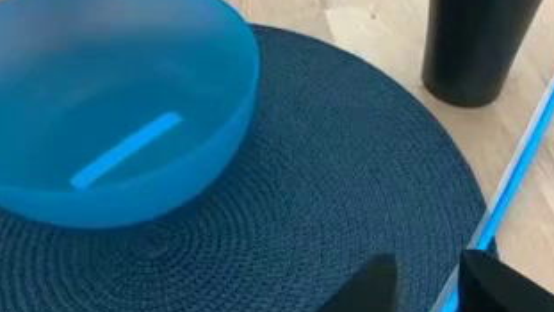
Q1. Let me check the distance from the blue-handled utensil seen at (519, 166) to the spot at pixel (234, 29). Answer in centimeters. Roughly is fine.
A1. Approximately 19 centimeters

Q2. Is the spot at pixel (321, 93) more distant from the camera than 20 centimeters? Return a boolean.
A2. True

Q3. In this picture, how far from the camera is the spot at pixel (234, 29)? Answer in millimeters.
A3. Approximately 347 millimeters

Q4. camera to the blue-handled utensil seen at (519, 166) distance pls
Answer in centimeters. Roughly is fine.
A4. Approximately 35 centimeters

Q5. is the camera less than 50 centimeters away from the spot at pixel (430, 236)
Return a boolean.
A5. True

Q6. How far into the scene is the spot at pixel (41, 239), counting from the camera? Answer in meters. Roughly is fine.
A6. Approximately 0.34 meters

